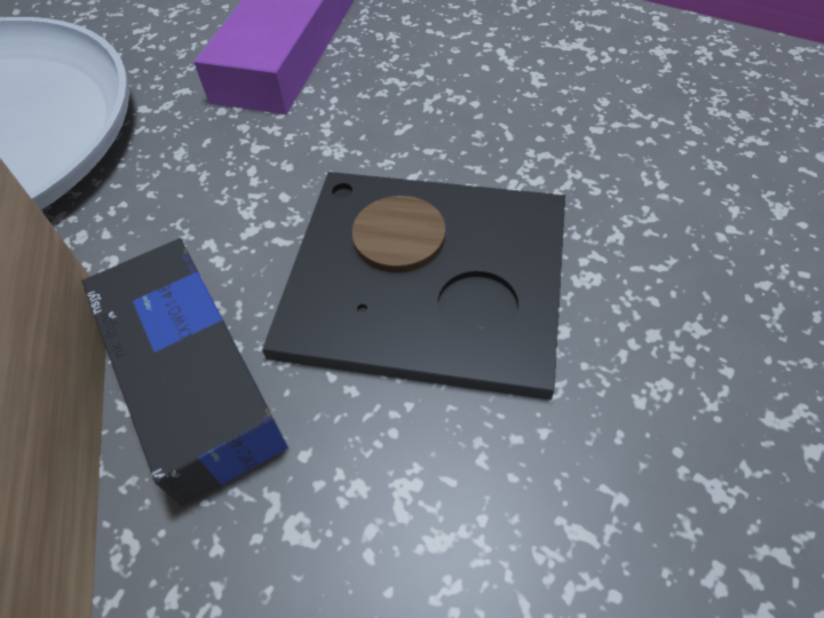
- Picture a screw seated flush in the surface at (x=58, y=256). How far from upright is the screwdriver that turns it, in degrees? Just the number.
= 90
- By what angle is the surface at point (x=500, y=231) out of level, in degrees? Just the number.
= 0
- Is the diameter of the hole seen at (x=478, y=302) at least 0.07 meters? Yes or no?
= no
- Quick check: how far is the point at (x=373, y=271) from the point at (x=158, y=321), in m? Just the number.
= 0.11
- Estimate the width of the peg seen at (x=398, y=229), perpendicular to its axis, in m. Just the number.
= 0.05
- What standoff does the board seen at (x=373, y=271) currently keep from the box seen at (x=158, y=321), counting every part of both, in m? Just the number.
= 0.01
